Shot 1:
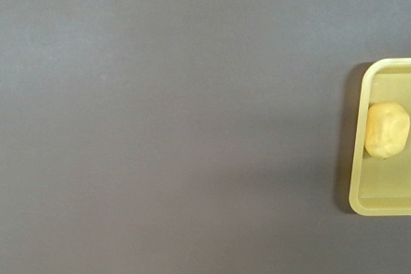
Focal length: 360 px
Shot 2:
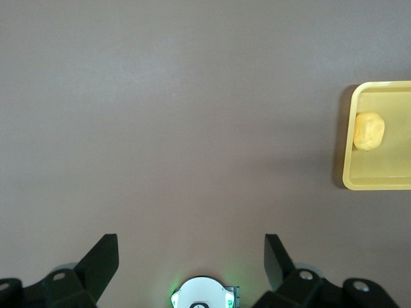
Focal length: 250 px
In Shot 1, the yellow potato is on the right.
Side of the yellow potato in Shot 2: right.
